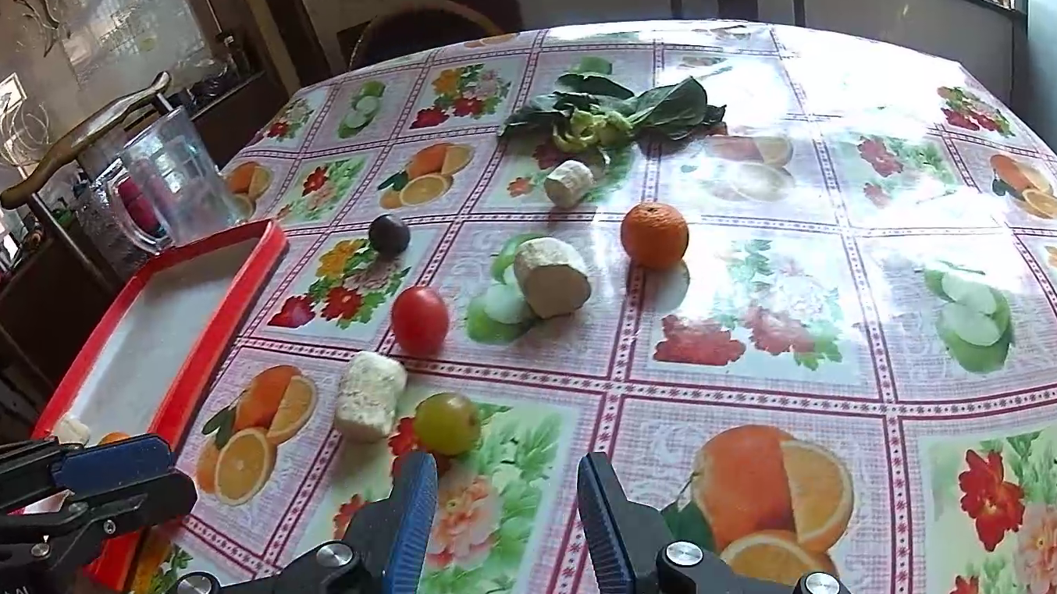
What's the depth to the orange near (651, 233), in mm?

Roughly 226 mm.

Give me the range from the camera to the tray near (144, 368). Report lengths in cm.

About 31.5 cm.

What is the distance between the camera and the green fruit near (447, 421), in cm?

Around 18.6 cm.

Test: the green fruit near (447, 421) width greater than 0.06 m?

No

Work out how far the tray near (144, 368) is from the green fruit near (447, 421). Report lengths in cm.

I get 30.0 cm.

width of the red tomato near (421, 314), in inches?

1.1 in or so.

